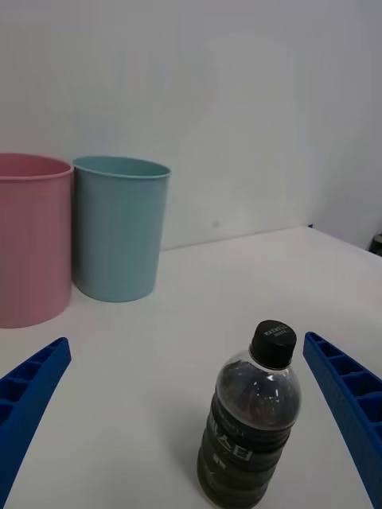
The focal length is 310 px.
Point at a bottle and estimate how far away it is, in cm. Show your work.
Location: (250, 421)
Opposite edges: (211, 404), (293, 425)
Size in the image = sqrt((293 - 211)**2 + (425 - 404)**2) = 85 px
Actual size ~ 6.6 cm
Depth = focal length * actual size / size in the image = 310 * 6.6 / 85 = 24.1 cm
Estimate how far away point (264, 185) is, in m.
0.855
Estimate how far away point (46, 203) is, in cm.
39.9
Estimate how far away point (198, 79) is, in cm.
61.2
